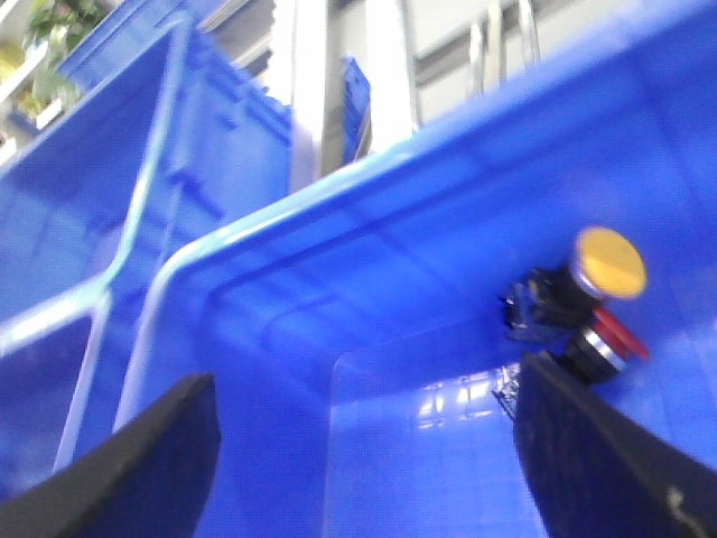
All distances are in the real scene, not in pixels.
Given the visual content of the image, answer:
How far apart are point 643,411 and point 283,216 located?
8.51 inches

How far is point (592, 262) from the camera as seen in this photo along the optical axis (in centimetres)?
27.6

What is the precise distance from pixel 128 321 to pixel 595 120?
303 mm

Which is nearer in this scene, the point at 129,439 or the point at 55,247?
the point at 129,439

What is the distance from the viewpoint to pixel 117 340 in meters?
0.357

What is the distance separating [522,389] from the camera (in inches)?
4.42

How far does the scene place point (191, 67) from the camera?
1.675ft

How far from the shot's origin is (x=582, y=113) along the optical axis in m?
0.225

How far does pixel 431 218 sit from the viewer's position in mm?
284

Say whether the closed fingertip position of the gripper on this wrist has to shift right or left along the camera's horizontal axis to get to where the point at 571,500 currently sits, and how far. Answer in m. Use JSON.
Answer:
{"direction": "right", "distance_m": 0.033}

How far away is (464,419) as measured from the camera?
1.149 ft

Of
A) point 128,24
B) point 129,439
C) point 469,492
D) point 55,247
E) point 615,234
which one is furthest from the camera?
point 128,24

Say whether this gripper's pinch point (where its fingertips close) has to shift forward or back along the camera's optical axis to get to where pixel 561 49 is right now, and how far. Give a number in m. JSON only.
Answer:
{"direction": "forward", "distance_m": 0.099}

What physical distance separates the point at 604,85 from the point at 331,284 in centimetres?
18.7

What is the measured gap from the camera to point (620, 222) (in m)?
0.287

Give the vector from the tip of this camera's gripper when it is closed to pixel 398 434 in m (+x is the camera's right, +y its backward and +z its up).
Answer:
(0.026, -0.256, -0.088)

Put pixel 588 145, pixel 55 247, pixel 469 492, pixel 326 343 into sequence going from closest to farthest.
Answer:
1. pixel 588 145
2. pixel 469 492
3. pixel 326 343
4. pixel 55 247

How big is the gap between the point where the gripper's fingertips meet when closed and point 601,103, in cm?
16.9

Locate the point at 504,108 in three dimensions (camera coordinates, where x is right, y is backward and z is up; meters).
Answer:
(0.060, -0.224, 0.060)

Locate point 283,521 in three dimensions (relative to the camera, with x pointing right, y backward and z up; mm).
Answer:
(-44, -346, -165)

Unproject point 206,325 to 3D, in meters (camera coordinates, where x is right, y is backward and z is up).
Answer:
(-0.093, -0.347, -0.044)

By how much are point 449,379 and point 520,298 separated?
80mm

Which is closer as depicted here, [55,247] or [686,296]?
[686,296]

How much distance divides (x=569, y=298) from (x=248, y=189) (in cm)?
31.9

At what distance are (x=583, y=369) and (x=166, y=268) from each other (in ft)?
0.810

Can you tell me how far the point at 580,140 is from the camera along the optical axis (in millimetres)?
238

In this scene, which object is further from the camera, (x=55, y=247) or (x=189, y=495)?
(x=55, y=247)
